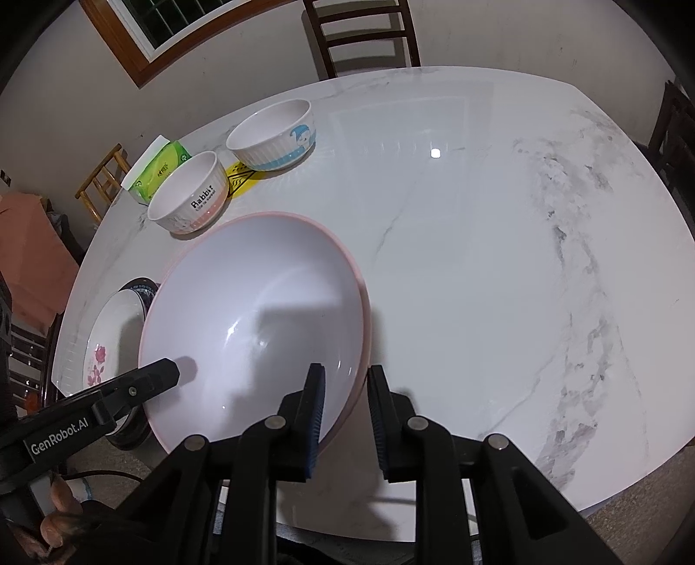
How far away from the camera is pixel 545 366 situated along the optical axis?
0.143 m

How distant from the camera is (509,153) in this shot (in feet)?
0.742

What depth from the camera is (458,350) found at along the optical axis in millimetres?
168

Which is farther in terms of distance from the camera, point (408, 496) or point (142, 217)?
point (142, 217)

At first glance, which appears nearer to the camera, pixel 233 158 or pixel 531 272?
pixel 531 272

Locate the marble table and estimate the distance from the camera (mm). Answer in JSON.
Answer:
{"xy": [478, 217], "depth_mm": 204}

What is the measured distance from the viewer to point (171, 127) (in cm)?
91.5

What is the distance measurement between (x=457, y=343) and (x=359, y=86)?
18.70 inches

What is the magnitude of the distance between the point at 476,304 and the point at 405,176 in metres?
0.149

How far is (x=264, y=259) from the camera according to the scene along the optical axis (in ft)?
0.562

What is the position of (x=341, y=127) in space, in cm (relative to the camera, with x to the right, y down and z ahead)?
(-0.2, -24.2, 31.6)

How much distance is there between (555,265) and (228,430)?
0.922 ft

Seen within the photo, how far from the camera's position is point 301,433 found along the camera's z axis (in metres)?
0.074

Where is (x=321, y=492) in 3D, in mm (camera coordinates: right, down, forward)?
(-15, 133, 150)

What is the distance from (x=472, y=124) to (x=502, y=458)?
1.187 feet

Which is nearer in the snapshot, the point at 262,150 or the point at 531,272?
the point at 531,272

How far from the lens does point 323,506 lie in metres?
0.146

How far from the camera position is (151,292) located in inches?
9.42
